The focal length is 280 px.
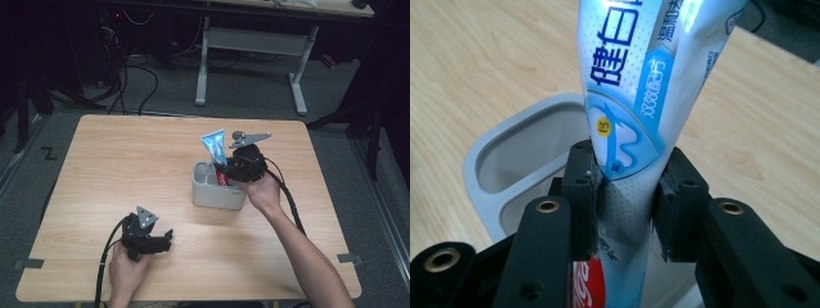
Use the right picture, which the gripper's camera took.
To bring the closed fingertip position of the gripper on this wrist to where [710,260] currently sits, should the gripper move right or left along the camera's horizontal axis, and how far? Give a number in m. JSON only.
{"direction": "right", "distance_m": 0.021}

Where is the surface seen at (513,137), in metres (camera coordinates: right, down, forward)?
(-0.053, -0.008, 0.142)

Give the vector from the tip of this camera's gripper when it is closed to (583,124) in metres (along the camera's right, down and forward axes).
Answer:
(-0.020, -0.023, 0.036)

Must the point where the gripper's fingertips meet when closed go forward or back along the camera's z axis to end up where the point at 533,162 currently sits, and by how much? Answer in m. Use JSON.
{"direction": "forward", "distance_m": 0.038}

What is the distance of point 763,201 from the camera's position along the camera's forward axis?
0.799 ft

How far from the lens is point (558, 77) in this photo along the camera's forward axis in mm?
309

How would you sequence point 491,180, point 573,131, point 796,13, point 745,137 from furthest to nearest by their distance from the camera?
point 796,13 > point 745,137 > point 573,131 > point 491,180

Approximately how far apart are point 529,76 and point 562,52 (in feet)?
0.174

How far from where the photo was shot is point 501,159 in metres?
0.140

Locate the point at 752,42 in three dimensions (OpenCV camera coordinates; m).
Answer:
(0.168, -0.136, 0.348)

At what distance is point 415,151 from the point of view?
0.256 m

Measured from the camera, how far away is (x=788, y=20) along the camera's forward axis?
4.719ft

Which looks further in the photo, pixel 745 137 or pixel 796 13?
pixel 796 13

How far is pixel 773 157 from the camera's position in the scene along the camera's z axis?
0.875 feet

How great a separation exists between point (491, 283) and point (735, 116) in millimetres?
282

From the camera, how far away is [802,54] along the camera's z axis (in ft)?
4.298

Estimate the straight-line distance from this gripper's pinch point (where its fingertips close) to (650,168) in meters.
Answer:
0.033

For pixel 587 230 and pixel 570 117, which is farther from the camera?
pixel 570 117

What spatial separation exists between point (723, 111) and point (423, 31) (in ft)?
1.247

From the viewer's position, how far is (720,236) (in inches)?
2.59

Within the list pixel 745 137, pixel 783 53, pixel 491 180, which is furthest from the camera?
pixel 783 53

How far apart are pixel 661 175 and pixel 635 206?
1.2 centimetres

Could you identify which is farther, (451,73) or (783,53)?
(783,53)

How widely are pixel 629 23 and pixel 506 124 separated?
0.316ft

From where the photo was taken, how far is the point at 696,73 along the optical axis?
0.067 meters

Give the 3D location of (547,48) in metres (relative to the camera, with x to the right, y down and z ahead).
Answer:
(-0.082, -0.128, 0.333)

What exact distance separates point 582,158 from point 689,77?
4.1 cm
